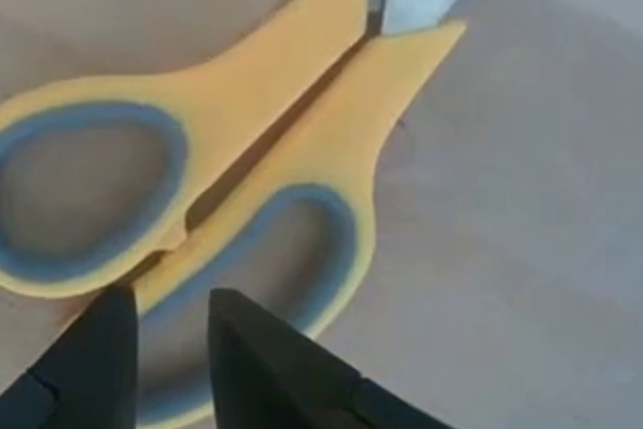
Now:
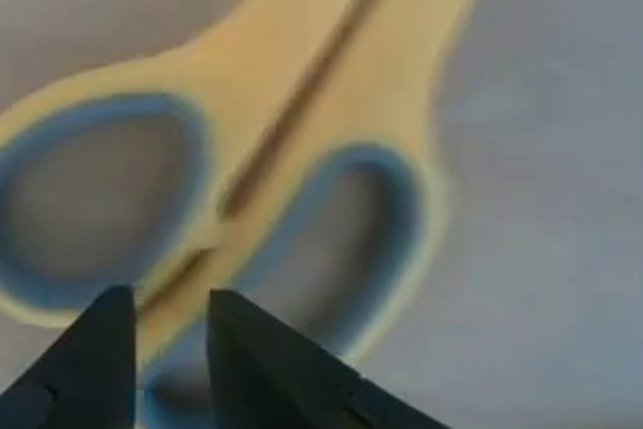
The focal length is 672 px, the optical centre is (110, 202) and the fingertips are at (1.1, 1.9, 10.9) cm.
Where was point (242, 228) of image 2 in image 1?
[200, 238]
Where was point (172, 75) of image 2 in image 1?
[164, 94]
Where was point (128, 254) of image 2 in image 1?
[100, 244]
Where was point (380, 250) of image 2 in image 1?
[315, 275]
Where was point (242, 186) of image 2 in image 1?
[207, 202]
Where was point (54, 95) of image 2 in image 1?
[60, 92]
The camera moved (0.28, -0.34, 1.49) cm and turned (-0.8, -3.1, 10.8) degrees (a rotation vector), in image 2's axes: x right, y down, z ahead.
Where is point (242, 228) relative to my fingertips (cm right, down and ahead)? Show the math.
In image 1: (200, 238)
Lens distortion: small
Without the rotation = (200, 238) rotated by (0.8, 3.1, -10.8) degrees = (241, 208)
Parallax in y = 208 - 228 = -20 px
Pixels from centre = 208 - 202 = 6 px
Depth = (focal length * move down - pixels from centre * move ahead) / parallax = (672 * (-0.34) - 6 * 1.49) / (-20) = (-228.48 - 8.94) / (-20) = -237.42 / (-20) = 11.9 cm
Right of the camera = (x - centre x) * depth / focal length = (242 - 110) * 11.9 / 672 = 2.3 cm
Down from the camera = (y - centre y) * depth / focal length = (228 - 202) * 11.9 / 672 = 0.5 cm
From the fingertips = (right, down, depth) - fingertips = (2.3, 0.5, 11.9) - (1.1, 1.9, 10.9) = (1.2, -1.4, 1.0) cm
Would the fingertips close on that exact spot? maybe
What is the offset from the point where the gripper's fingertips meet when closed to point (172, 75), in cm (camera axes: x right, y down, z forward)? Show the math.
In image 1: (164, 94)
Lens distortion: small
Without the rotation = (164, 94) rotated by (0.8, 3.1, -10.8) degrees = (178, 72)
Parallax in x = 178 - 172 = 6 px, too small to triangulate
Depth ≈ 10.7 cm
Right of the camera = (x - centre x) * depth / focal length = (172 - 110) * 10.7 / 672 = 1.0 cm
Down from the camera = (y - centre y) * depth / focal length = (75 - 202) * 10.7 / 672 = -2.0 cm
From the fingertips = (right, down, depth) - fingertips = (1.0, -2.0, 10.7) - (1.1, 1.9, 10.9) = (-0.1, -3.9, -0.2) cm
Would the fingertips close on that exact spot? no
